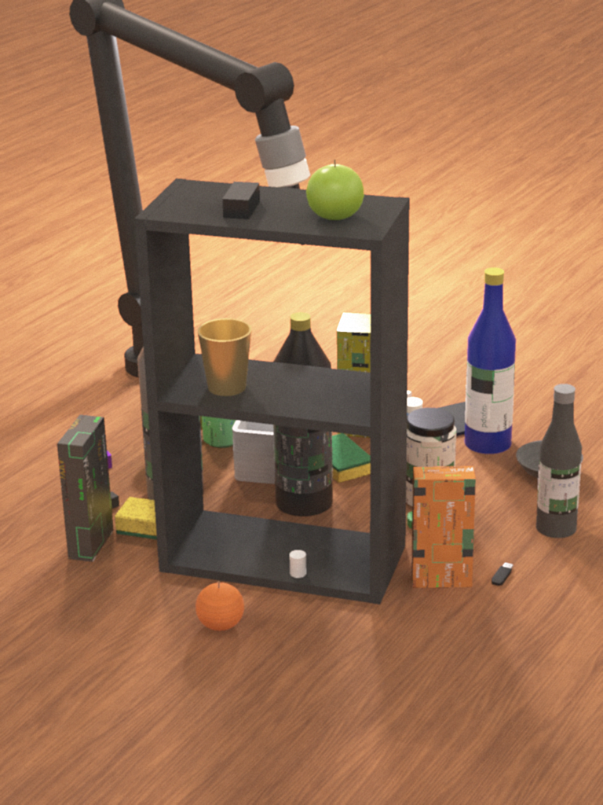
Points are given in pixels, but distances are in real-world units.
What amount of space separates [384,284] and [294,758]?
23.42 inches

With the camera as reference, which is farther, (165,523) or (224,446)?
(224,446)

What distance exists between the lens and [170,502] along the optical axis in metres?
2.35

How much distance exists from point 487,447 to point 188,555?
0.56 m

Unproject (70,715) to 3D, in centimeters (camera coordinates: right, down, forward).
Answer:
(-29.1, 39.4, 208.9)

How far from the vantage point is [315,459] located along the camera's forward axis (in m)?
2.46

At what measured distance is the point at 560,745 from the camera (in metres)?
2.02

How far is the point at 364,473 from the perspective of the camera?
2.61 m

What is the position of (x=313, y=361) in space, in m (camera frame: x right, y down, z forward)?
(0.018, -0.060, 2.402)

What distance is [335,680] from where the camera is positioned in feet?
7.03

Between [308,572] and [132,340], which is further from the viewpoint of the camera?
[132,340]

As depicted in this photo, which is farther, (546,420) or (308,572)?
(546,420)

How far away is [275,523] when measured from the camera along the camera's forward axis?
8.075ft

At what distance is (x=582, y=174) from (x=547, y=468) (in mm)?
1579

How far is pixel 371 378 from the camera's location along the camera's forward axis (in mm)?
2137

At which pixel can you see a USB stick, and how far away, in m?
[502, 575], 2.340 m

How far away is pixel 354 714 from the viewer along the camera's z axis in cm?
208.1

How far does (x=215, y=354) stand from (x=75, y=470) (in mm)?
282

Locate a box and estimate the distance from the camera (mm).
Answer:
(443,527), 2282 mm
